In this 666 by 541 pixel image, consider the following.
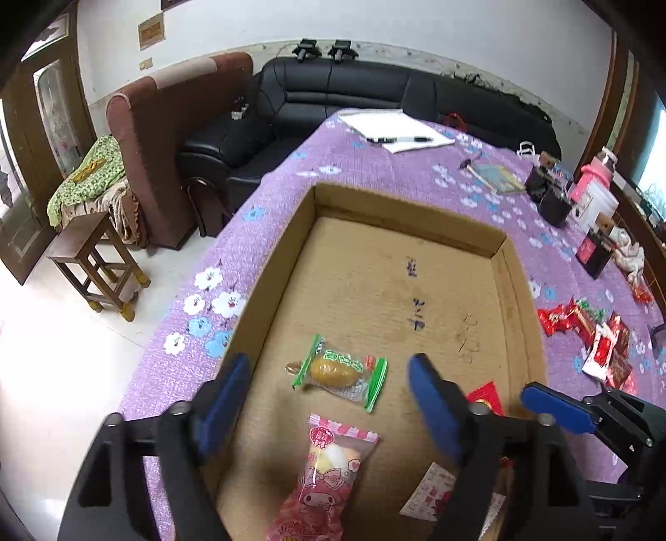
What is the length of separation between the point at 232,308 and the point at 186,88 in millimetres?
1220

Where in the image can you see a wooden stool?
(96,266)

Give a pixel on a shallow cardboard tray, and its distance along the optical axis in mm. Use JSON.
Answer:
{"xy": [400, 210], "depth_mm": 224}

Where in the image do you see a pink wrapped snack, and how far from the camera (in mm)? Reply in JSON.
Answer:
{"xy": [325, 470], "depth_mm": 107}

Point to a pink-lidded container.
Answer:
(595, 187)

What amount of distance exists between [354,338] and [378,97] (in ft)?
4.338

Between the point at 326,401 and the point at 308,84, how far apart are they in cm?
143.2

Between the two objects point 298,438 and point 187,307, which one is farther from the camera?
point 187,307

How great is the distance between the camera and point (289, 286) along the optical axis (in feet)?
0.644

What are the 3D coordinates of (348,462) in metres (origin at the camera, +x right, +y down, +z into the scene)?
(0.010, 0.092, 0.112)

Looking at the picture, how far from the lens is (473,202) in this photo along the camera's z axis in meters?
0.296

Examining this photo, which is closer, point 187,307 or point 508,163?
point 187,307

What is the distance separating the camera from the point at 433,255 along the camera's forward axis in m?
0.226

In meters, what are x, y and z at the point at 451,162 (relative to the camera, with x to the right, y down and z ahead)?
(0.214, -0.218, 0.372)

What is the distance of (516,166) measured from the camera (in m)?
0.401

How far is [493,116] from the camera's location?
3.041ft

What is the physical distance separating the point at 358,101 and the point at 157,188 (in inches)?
41.66

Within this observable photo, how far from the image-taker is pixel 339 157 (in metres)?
0.329

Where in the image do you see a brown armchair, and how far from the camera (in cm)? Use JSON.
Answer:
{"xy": [167, 137], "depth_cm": 81.2}

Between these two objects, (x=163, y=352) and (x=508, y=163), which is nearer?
(x=163, y=352)

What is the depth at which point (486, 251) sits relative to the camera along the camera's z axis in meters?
0.227

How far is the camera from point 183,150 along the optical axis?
91.4 centimetres

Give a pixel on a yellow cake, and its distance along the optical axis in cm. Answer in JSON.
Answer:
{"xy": [339, 373], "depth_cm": 14.3}
